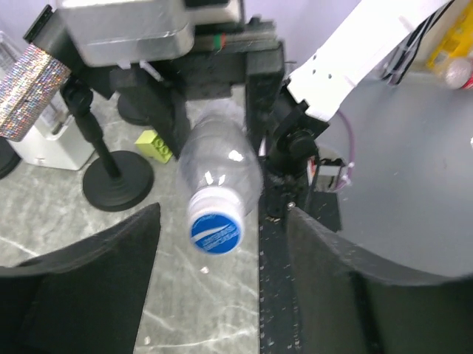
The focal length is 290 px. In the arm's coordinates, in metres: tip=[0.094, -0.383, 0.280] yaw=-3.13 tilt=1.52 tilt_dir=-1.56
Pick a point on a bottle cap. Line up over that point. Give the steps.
Bottle cap: pixel (216, 210)
Going straight down, the gripper lands at: (224, 213)
Offset right in the picture ≈ -0.004 m
Offset up in the picture ≈ -0.006 m
Picture right, in the arm's axes = (cos(yaw), sin(yaw)) = (cos(-3.13), sin(-3.13)) = (-1.000, -0.012)
Picture up, in the arm's axes = (-sin(yaw), cos(yaw)) = (0.012, -1.000)
Move = offset right · picture right + offset up · picture up = -0.004 · (-1.000, -0.012) + (-0.006) · (0.012, -1.000) = (0.004, 0.006) m
Target = tip + move = (0.094, -0.383) + (0.004, 0.006) = (0.098, -0.377) m
Distance to move = √(0.004² + 0.006²) = 0.007 m
Already lined up (within 0.02 m)? 0.007 < 0.02, so yes
